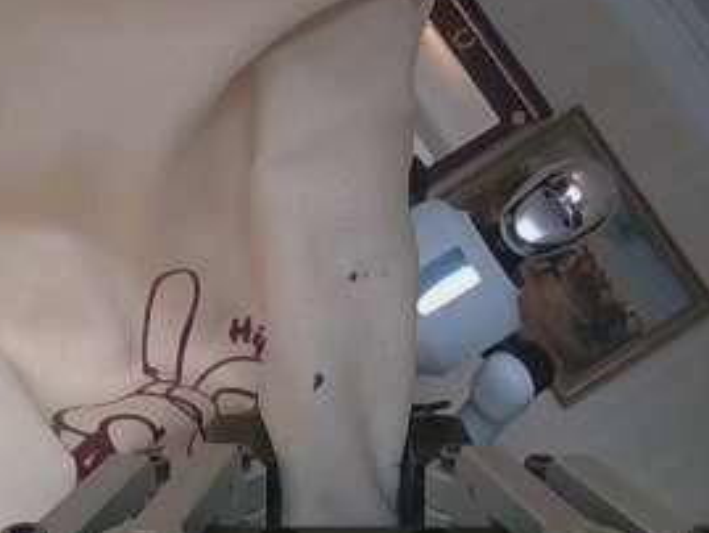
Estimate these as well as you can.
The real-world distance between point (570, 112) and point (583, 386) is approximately 90 cm.
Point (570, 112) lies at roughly 349 cm from the camera.
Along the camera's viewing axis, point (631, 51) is 354 cm out.
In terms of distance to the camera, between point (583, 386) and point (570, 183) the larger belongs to point (583, 386).
